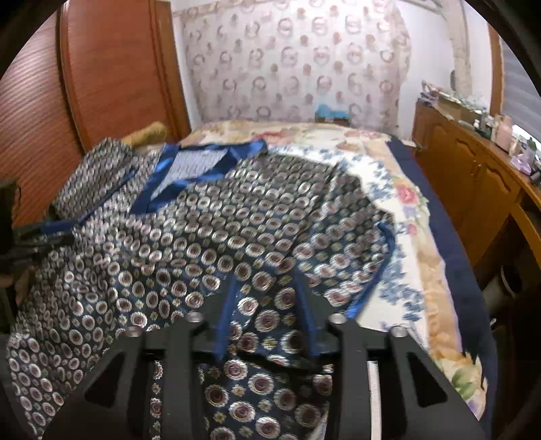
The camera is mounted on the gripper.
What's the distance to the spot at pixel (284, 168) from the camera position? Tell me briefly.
That's 295 millimetres.

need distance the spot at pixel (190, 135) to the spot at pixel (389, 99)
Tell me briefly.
About 1786 millimetres.

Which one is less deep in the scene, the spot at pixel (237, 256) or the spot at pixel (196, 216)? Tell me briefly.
The spot at pixel (237, 256) is closer to the camera.

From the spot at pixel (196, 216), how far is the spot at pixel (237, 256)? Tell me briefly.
Just about 82 millimetres.

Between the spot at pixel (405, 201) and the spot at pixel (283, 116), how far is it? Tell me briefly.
Around 1661 millimetres.

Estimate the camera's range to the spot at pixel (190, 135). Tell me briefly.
Roughly 1265 millimetres from the viewpoint.

